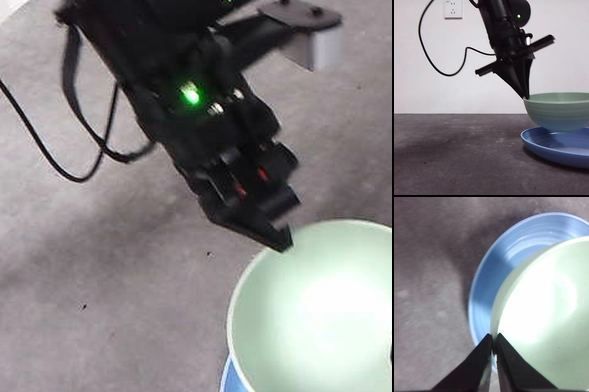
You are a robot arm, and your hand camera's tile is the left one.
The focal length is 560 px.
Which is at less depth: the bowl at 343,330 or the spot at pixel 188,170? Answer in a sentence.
Out of the bowl at 343,330 and the spot at pixel 188,170, closest to the camera is the spot at pixel 188,170.
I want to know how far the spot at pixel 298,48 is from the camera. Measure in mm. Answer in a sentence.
From the lens, the spot at pixel 298,48 is about 288 mm away.
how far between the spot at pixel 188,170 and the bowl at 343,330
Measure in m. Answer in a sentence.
Measured point to point, the spot at pixel 188,170 and the bowl at 343,330 are 0.156 m apart.
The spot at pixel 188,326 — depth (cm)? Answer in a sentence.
Relative to the camera, the spot at pixel 188,326 sits at a depth of 45.9 cm.
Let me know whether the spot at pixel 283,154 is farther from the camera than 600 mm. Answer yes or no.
no
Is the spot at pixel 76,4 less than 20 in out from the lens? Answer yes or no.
yes
